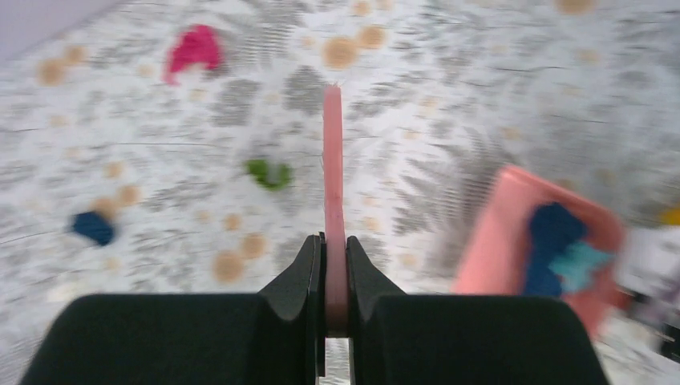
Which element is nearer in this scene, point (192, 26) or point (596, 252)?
point (596, 252)

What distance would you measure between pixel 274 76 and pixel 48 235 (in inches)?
14.30

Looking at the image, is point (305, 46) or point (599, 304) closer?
point (599, 304)

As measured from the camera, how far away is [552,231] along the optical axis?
33.5cm

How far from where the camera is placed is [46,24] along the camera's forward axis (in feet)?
1.426

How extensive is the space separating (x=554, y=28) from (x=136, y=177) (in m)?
0.524

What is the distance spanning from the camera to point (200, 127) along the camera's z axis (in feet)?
1.397

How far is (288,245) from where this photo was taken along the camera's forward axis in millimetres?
407

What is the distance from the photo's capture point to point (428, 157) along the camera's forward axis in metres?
0.390

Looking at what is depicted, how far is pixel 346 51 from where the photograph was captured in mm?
406

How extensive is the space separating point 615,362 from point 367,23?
0.460 meters

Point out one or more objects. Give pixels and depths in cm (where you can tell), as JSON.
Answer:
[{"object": "magenta scrap", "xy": [192, 48], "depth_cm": 42.8}, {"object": "thin pink blade", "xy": [333, 160]}, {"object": "green scrap", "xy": [264, 170], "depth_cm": 41.2}, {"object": "dark blue scrap", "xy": [91, 227], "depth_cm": 42.5}]

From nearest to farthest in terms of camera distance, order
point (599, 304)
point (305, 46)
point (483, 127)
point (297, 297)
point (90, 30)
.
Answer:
point (297, 297) < point (599, 304) < point (483, 127) < point (305, 46) < point (90, 30)

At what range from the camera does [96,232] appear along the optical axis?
0.422m

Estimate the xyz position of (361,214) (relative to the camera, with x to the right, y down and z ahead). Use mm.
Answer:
(22, 21, 397)

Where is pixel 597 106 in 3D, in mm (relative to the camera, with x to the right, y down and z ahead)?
(276, -97, 369)

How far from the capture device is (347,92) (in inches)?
15.90

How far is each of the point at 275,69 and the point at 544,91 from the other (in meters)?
0.309
